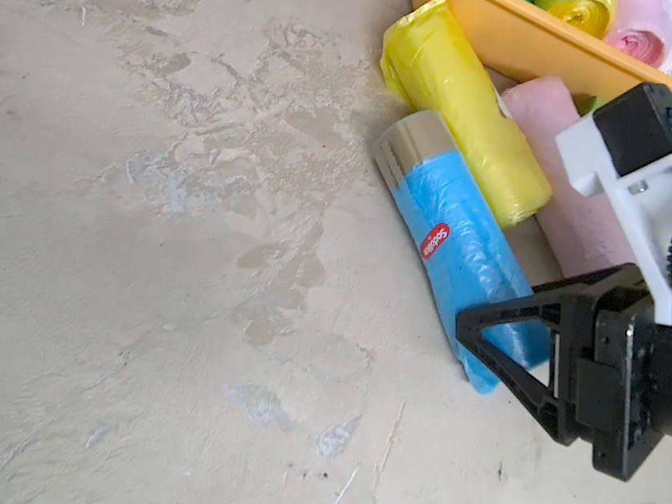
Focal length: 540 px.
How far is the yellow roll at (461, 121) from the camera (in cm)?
31.4
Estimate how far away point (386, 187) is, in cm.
32.7
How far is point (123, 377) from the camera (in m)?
0.243
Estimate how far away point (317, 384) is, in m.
0.272
